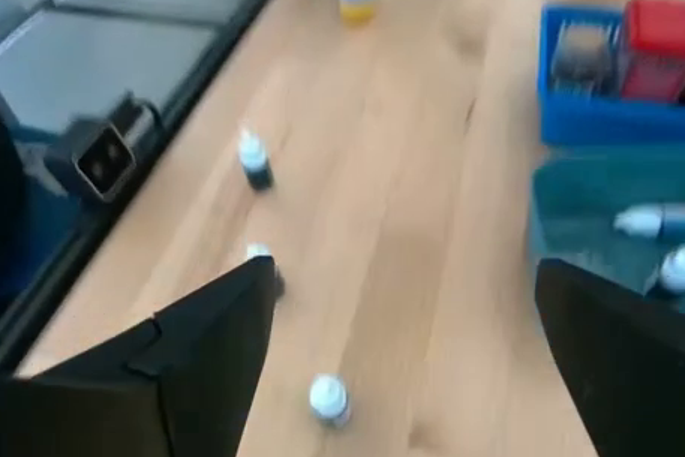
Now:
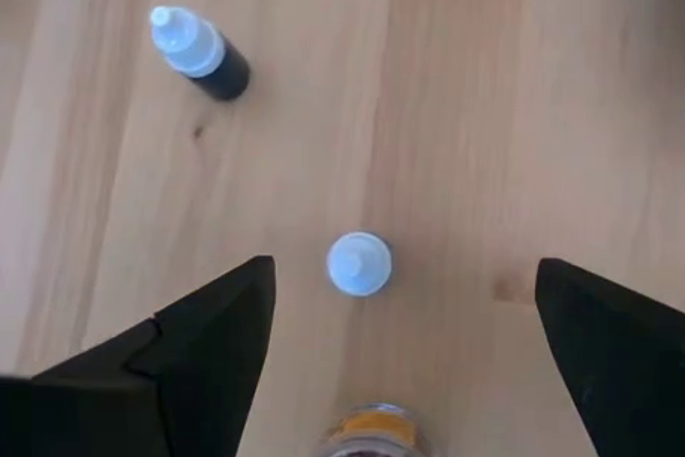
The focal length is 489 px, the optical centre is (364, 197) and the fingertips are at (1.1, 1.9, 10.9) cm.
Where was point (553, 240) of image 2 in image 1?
[448, 412]
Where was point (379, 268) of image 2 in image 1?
[340, 398]
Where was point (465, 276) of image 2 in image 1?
[393, 428]
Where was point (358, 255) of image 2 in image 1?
[329, 390]
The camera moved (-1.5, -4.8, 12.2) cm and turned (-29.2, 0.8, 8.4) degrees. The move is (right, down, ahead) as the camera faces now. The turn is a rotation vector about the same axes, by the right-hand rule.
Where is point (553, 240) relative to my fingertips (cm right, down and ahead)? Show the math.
In image 1: (448, 412)
Lens distortion: small
With the camera's turn undone = (448, 412) rotated by (29.2, -0.8, -8.4) degrees = (445, 138)
Parallax in x = 445 - 553 = -108 px
Pixels from centre = 445 - 364 = 81 px
Depth = (focal length * move right - pixels from centre * move ahead) / parallax = (489 * (-1.5) - 81 * 12.2) / (-108) = (-733.5 - 988.2) / (-108) = -1721.7 / (-108) = 15.9 cm
Right of the camera = (x - centre x) * depth / focal length = (553 - 364) * 15.9 / 489 = 6.1 cm
Down from the camera = (y - centre y) * depth / focal length = (240 - 197) * 15.9 / 489 = 1.4 cm
From the fingertips = (right, down, depth) - fingertips = (6.1, 1.4, 15.9) - (1.1, 1.9, 10.9) = (5.0, -0.5, 5.0) cm
Between the fingers? no
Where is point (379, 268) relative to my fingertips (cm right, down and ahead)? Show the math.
In image 1: (340, 398)
Lens distortion: small
With the camera's turn undone = (340, 398) rotated by (29.2, -0.8, -8.4) degrees = (345, 141)
Parallax in y = 141 - 268 = -127 px
Pixels from centre = 141 - 197 = -56 px
Depth = (focal length * move down - pixels from centre * move ahead) / parallax = (489 * (-4.8) - (-56) * 12.2) / (-127) = (-2347.2 - (-683.2)) / (-127) = -1664 / (-127) = 13.1 cm
Right of the camera = (x - centre x) * depth / focal length = (379 - 364) * 13.1 / 489 = 0.4 cm
Down from the camera = (y - centre y) * depth / focal length = (268 - 197) * 13.1 / 489 = 1.9 cm
From the fingertips = (right, down, depth) - fingertips = (0.4, 1.9, 13.1) - (1.1, 1.9, 10.9) = (-0.7, 0.0, 2.2) cm
Between the fingers? no
